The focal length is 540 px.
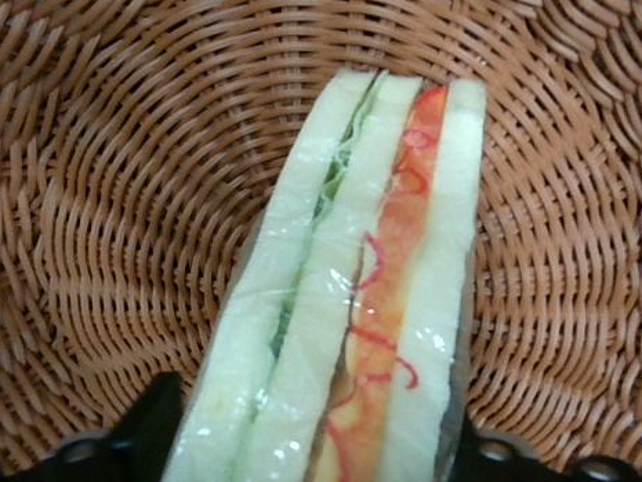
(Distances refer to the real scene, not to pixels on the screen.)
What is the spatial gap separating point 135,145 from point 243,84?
4.4cm

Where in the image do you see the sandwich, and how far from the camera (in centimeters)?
[347,323], 11.3 centimeters

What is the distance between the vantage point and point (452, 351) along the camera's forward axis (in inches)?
4.32

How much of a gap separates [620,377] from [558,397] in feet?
0.073

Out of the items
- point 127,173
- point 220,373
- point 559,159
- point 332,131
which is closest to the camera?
point 220,373

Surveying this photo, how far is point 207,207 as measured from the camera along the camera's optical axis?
0.628 feet

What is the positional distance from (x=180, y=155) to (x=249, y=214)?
0.103ft

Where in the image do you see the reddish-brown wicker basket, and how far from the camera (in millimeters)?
(71, 155), 193 millimeters

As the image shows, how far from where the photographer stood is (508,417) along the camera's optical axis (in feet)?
0.644

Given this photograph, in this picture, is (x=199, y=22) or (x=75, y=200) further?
(x=75, y=200)

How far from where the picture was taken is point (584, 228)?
0.567 ft

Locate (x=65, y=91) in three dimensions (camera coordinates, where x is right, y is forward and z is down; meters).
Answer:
(-0.087, 0.185, -0.051)

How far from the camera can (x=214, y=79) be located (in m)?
0.179

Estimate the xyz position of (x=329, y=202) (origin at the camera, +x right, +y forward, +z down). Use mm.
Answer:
(2, 129, -9)

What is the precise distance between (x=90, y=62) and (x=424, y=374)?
0.151 m

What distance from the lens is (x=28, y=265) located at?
203mm

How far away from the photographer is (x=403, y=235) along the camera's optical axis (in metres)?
0.122

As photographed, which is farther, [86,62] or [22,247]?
[22,247]

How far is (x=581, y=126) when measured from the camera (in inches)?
6.46
